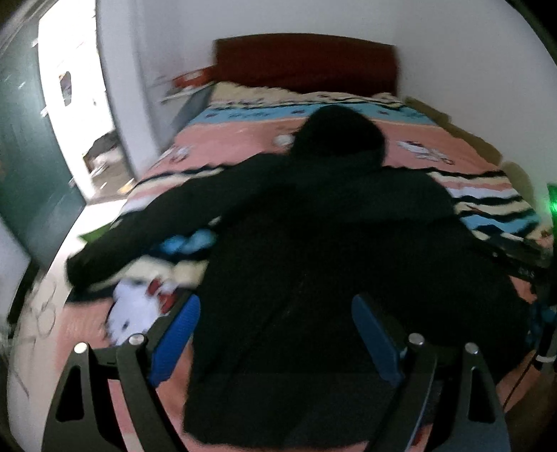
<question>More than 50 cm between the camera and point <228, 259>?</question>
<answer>no</answer>
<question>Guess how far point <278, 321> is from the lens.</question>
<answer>approx. 21 cm</answer>
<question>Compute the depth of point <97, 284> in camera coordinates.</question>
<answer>approx. 29 cm</answer>
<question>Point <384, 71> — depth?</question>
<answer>approx. 129 cm</answer>
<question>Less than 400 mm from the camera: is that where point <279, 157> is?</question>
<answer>no</answer>
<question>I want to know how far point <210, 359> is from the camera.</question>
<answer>approx. 19 cm</answer>
